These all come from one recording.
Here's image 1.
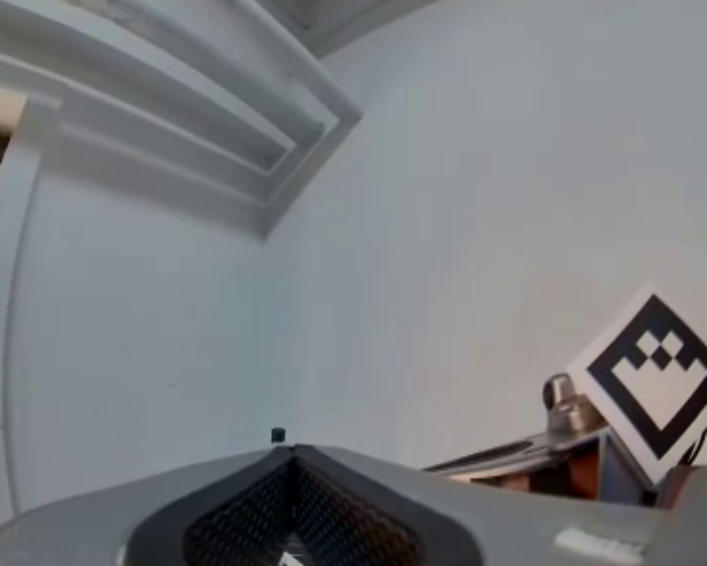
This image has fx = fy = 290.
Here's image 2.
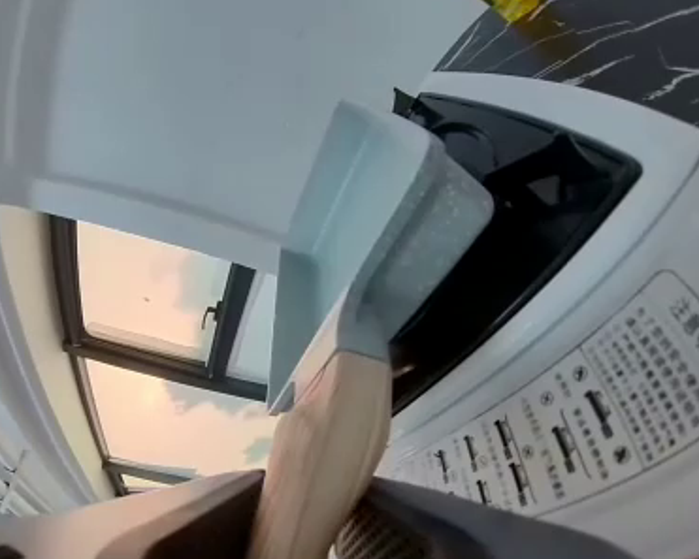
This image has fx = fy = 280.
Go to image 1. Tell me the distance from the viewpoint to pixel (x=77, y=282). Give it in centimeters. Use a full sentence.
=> The depth of pixel (x=77, y=282) is 65.1 cm.
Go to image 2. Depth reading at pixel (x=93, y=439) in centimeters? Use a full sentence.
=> The estimated depth of pixel (x=93, y=439) from the camera is 154.3 cm.
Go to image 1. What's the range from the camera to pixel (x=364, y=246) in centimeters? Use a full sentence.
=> The camera sees pixel (x=364, y=246) at a depth of 105.5 cm.
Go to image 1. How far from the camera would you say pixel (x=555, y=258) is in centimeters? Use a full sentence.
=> In camera coordinates, pixel (x=555, y=258) has a depth of 73.7 cm.
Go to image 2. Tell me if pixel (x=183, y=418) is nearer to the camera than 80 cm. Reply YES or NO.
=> NO
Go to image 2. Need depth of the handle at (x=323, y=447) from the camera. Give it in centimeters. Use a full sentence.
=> The depth of the handle at (x=323, y=447) is 6.6 cm.
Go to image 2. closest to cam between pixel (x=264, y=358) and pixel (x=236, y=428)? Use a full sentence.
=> Checking pixel (x=264, y=358) against pixel (x=236, y=428), the one with less depth is pixel (x=264, y=358).
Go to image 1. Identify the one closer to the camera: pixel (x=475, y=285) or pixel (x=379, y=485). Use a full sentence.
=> Comparing pixel (x=475, y=285) and pixel (x=379, y=485), the smaller distance from the camera belongs to pixel (x=379, y=485).
